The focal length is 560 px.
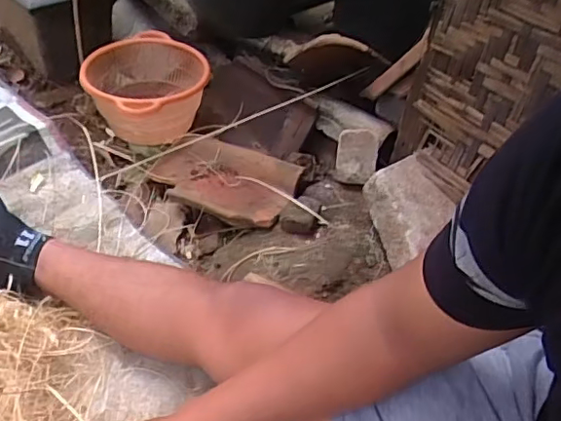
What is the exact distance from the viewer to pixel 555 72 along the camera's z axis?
0.756 metres

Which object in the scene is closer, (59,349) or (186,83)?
(59,349)

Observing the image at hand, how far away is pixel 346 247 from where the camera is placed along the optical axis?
3.102ft

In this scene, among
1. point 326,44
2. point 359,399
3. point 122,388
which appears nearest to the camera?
point 359,399

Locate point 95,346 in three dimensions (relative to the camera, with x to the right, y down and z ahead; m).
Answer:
(-0.265, 0.195, 0.809)

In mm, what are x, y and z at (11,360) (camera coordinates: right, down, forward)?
(-357, 198, 747)

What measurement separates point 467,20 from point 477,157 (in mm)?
209

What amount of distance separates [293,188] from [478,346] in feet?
1.985

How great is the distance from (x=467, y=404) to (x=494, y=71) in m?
0.502

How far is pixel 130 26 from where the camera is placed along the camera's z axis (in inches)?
52.57

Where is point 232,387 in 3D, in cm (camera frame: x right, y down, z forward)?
(-4.9, 18.1, 57.5)

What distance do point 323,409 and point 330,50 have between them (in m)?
0.721

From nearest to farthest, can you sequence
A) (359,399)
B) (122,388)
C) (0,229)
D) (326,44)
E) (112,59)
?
(359,399) < (122,388) < (0,229) < (326,44) < (112,59)

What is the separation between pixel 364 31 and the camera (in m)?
1.353

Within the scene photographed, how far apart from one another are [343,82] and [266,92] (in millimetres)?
167

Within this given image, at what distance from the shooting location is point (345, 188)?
105.8 cm

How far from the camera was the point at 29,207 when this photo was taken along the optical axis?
101.4 centimetres

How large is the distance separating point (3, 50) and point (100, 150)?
412 mm

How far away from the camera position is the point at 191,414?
583 mm

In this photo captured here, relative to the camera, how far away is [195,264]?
951 millimetres

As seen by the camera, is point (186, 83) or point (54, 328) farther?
point (186, 83)

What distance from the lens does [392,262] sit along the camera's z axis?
0.912m

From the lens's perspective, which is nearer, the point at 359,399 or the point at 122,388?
the point at 359,399
